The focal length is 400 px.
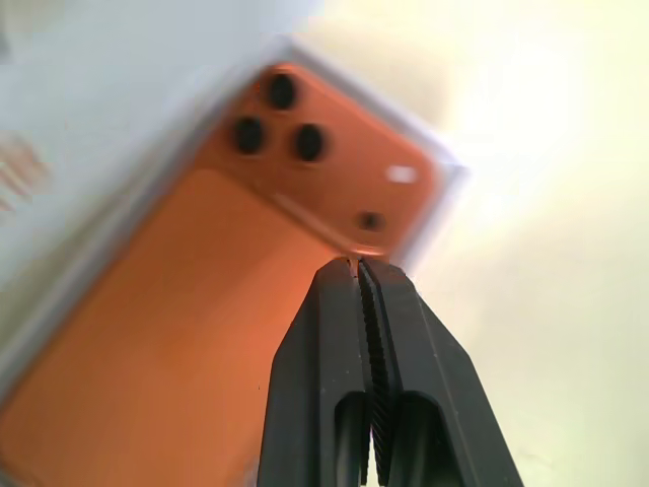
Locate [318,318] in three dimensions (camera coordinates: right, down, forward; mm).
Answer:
(0, 13, 69)

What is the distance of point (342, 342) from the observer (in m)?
0.065

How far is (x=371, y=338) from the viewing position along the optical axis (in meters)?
0.069

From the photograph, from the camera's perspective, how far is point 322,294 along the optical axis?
7.4 centimetres

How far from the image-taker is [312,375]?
6.1 cm

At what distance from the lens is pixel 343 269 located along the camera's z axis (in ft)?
0.268

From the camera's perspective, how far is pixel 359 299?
7.6 centimetres

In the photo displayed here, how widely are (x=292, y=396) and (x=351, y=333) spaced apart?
1.4cm

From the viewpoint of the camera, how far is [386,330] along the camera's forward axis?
0.219 ft

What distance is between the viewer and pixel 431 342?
65mm

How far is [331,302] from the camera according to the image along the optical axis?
0.072 metres

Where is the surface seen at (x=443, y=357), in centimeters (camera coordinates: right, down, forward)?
(2.0, 1.8, 6.3)

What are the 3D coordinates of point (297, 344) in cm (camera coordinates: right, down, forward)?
(-0.3, 1.7, 6.5)

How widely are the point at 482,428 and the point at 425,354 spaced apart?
13 millimetres
